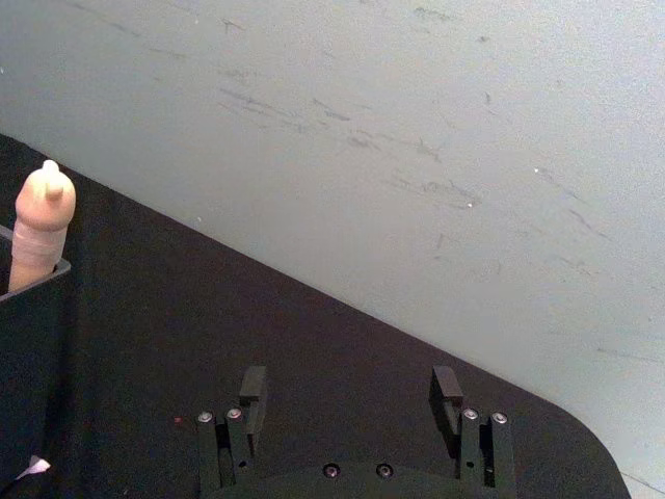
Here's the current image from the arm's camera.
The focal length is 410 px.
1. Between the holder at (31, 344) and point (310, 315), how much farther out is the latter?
24.2 cm.
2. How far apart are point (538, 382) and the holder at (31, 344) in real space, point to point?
44.2 cm.
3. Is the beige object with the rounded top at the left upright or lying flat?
It is upright, leaning only slightly.
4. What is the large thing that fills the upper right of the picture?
It is a plain grey surface with dark scuff marks on it.
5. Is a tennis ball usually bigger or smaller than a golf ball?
A tennis ball is bigger than a golf ball.
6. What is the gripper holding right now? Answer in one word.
Nothing
